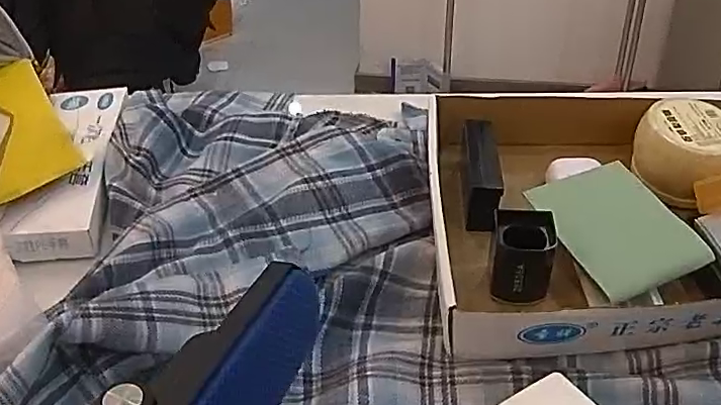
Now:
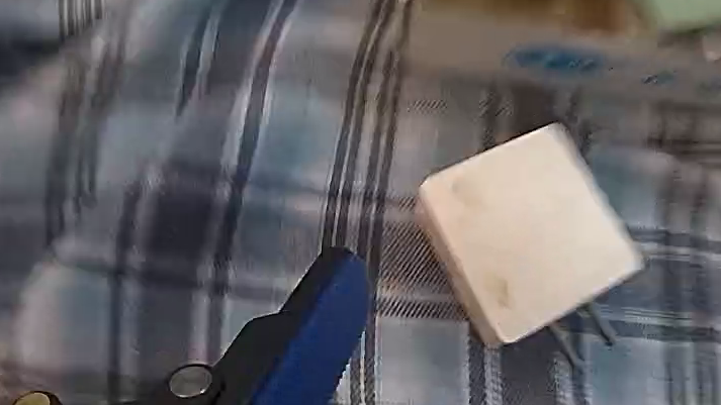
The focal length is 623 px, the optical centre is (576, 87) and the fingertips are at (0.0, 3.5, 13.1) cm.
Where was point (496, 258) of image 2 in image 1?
out of view
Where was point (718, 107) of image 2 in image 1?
[669, 341]
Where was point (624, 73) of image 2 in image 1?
[598, 330]
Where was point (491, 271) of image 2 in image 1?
out of view
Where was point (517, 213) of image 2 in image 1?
out of view
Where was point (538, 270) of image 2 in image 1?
out of view
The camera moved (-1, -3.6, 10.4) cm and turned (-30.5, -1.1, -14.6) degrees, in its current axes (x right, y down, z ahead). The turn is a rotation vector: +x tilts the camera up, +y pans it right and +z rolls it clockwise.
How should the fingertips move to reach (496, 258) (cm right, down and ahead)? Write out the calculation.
Same point in image 1: out of view, so can't triangulate
Depth ≈ 15.4 cm
Right of the camera ≈ -2.0 cm
Down from the camera ≈ 4.4 cm
Offset = (right, down, depth) − fingertips = (-2.0, 4.4, 15.4) − (0.0, 3.5, 13.1) = (-2.0, 0.9, 2.3) cm
Between the fingers? no
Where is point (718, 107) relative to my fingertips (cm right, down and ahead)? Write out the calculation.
Same point in image 1: (669, 341)
Lens distortion: too large to triangulate
Depth ≈ 21.0 cm
Right of the camera = (x − centre x) × depth ÷ focal length = (718 − 576) × 21.0 ÷ 623 = 4.8 cm
Down from the camera = (y − centre y) × depth ÷ focal length = (107 − 87) × 21.0 ÷ 623 = 0.7 cm
Offset = (right, down, depth) − fingertips = (4.8, 0.7, 21.0) − (0.0, 3.5, 13.1) = (4.8, -2.8, 7.9) cm
Between the fingers? no
